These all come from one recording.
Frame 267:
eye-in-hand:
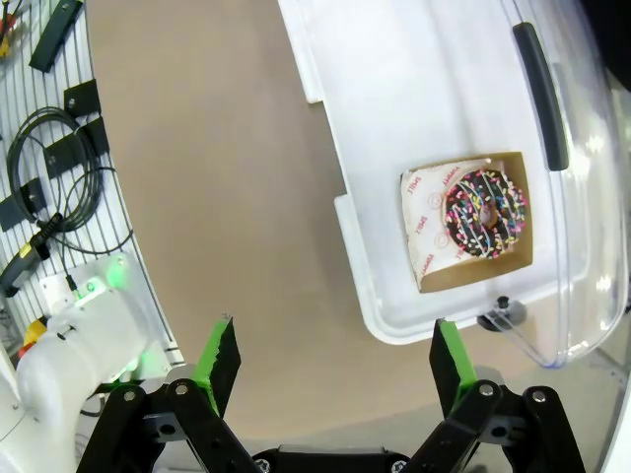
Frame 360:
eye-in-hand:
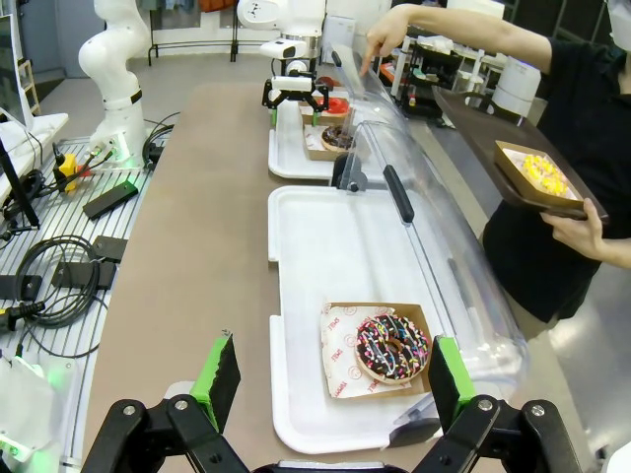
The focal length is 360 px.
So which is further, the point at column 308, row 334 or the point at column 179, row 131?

the point at column 179, row 131

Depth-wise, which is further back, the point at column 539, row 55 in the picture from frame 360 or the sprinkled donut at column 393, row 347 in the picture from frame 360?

the point at column 539, row 55 in the picture from frame 360

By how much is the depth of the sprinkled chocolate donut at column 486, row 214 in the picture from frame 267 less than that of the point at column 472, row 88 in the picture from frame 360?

254.2 cm

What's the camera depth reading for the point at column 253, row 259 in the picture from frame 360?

55.1 cm

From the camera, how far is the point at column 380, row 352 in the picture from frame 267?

41.5 cm

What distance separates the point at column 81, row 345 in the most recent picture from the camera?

54.7 cm

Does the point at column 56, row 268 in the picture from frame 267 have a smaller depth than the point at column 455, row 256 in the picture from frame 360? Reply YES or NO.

NO

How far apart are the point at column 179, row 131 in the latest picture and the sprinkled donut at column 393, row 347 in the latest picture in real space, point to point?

70.6 cm

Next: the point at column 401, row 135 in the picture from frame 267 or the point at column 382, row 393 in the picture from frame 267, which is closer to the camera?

the point at column 401, row 135 in the picture from frame 267

